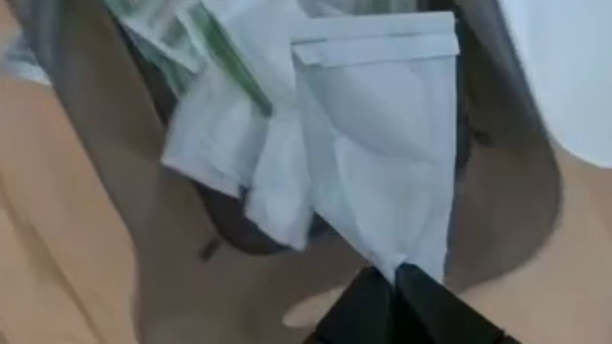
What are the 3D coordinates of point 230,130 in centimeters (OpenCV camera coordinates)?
(-2.9, -1.6, 21.9)

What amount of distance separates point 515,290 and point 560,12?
4.63 inches

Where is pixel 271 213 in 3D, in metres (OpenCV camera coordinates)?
(-0.013, 0.017, 0.221)

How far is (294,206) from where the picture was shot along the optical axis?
22.0cm

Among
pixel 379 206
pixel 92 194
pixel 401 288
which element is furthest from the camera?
pixel 92 194

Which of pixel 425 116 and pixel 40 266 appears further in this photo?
pixel 40 266

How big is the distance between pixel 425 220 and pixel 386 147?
1.8cm

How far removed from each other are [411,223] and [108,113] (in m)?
0.17

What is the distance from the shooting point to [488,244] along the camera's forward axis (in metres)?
0.23

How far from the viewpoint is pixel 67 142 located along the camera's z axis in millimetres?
255

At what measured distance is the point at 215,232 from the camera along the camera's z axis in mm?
254

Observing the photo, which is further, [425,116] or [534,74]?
[534,74]

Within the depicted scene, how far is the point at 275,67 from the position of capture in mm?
209

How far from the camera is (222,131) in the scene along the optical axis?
221 millimetres

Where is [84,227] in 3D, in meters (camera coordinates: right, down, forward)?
(-0.105, 0.027, 0.265)

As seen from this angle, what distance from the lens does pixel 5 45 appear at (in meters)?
0.25

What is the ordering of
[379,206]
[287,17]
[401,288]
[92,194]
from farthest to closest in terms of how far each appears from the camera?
[92,194], [287,17], [379,206], [401,288]

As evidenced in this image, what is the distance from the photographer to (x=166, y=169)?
0.25 m

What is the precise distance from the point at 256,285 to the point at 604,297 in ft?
0.50

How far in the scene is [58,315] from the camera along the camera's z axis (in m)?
0.27

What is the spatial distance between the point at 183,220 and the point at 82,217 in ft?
0.17

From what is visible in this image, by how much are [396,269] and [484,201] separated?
14.4cm

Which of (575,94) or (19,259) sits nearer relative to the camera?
(575,94)
